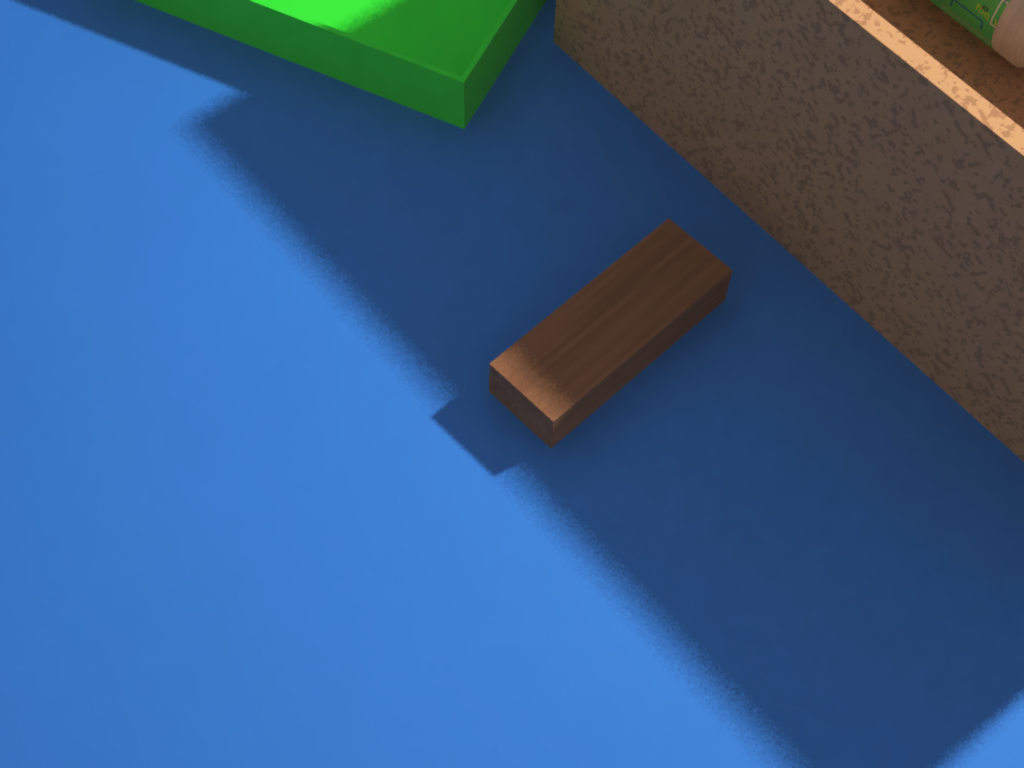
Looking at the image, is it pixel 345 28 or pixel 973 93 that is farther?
pixel 345 28

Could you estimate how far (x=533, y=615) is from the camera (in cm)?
49.9

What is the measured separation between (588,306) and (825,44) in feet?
0.387

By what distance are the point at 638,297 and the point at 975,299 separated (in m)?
0.112

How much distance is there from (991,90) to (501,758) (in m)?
0.327

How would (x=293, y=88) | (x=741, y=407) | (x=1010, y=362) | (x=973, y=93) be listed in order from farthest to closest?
(x=293, y=88)
(x=741, y=407)
(x=1010, y=362)
(x=973, y=93)

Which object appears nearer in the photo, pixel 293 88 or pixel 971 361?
pixel 971 361

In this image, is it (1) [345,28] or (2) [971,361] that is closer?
(2) [971,361]

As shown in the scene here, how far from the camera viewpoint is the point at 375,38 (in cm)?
61.6

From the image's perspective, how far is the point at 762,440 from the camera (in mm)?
533

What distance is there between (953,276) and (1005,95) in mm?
141

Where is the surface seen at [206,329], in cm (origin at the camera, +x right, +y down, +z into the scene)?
(-10.8, -1.9, 55.1)

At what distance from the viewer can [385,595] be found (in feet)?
1.645

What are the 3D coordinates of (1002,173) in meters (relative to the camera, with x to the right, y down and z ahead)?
(0.144, -0.062, 0.456)

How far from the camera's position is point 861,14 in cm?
47.0

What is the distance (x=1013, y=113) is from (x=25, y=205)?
37.8 centimetres

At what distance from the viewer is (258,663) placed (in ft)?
1.605

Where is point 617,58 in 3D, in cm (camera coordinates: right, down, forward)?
(4.0, -12.4, 59.0)

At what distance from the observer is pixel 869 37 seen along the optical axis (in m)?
0.468

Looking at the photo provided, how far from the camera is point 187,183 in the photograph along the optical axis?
0.583 metres

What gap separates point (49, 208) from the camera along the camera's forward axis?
57.6 cm

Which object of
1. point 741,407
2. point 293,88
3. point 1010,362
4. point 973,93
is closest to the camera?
point 973,93

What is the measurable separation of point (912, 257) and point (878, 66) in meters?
0.072
